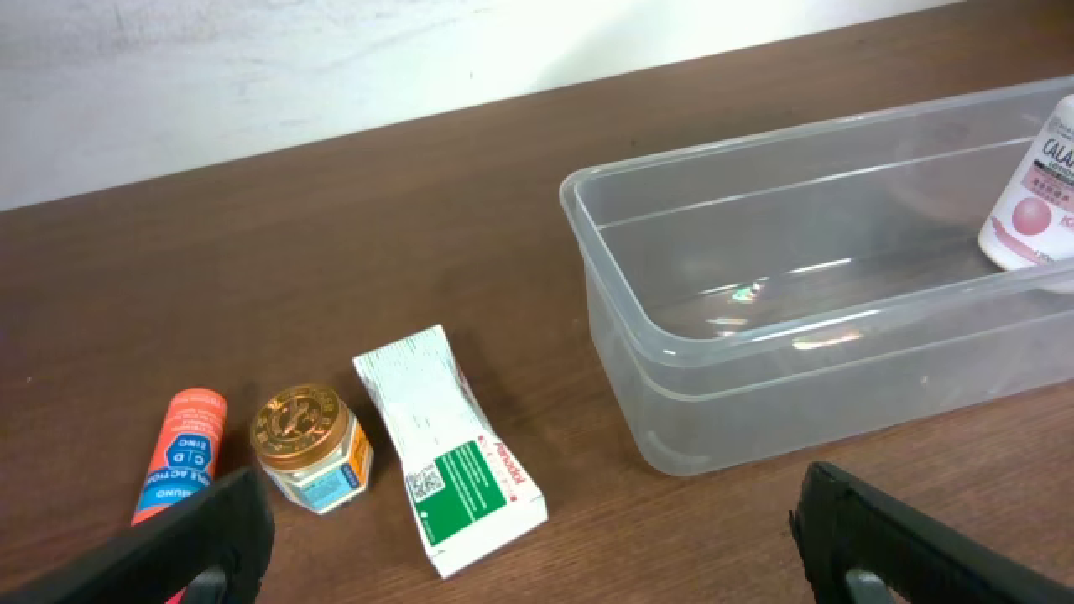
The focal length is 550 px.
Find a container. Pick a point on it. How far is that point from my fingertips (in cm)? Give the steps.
Where the fingertips would meet: pixel (534, 496), depth ≈ 9.5 cm
Container: pixel (814, 328), depth ≈ 18.5 cm
Forward = object depth − fingertip depth = 18.5 − 9.5 = 9.0 cm
Right of the fingertips ≈ 9.5 cm
Down from the fingertips ≈ -2.5 cm
Straight-line distance = √(forward² + right² + down²) = √(9.0² + 9.5² + (-2.5)²) = 13.3 cm
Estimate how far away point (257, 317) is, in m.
0.363
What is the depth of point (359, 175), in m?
0.501
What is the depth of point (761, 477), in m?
0.249
